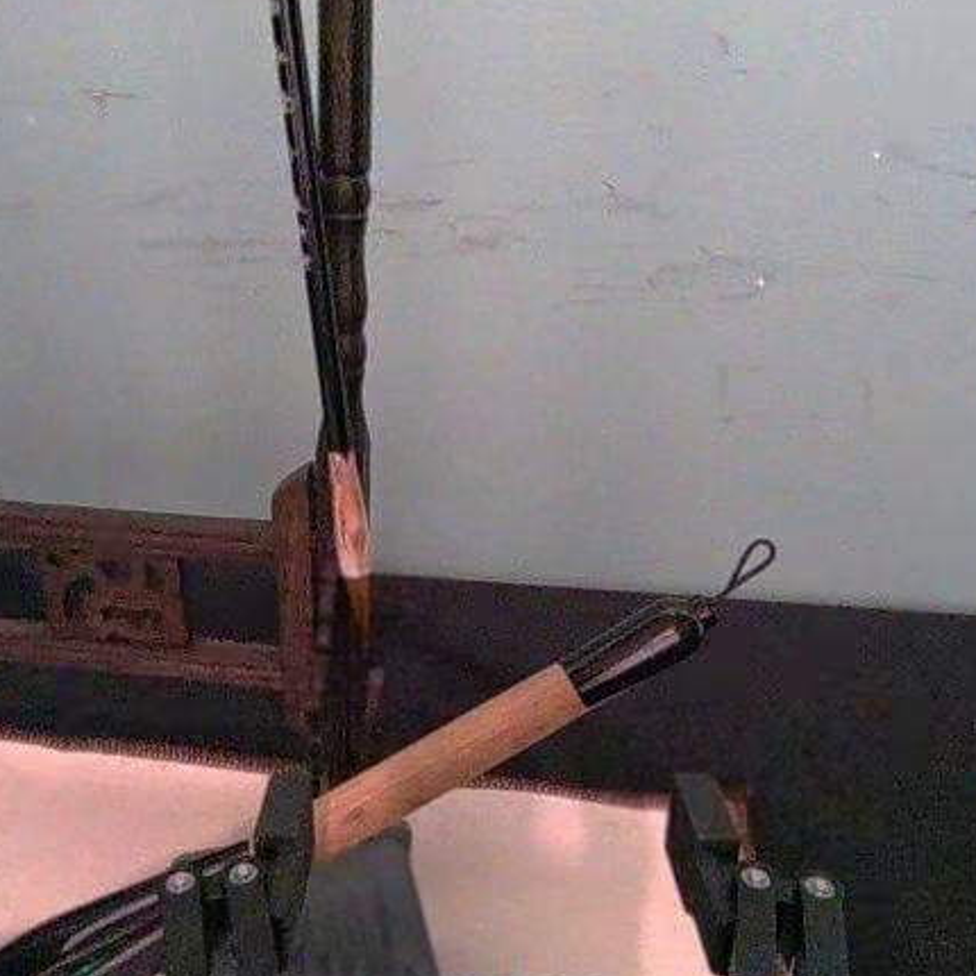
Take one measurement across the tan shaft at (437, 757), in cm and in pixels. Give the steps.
Physical size ≈ 1.3 cm
Edges: (425, 736), (453, 785)
Size in pixels = √((453 - 425)² + (785 - 736)²) = 56 px
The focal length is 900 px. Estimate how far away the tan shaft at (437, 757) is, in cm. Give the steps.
Depth = focal length · physical size / size in pixels = 900 · 1.3 / 56 = 20.9 cm
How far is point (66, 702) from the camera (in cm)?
34.7
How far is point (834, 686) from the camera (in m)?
0.373
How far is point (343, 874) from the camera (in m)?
0.222
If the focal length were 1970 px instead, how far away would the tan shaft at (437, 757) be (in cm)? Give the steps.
Depth = focal length · physical size / size in pixels = 1970 · 1.3 / 56 = 45.7 cm
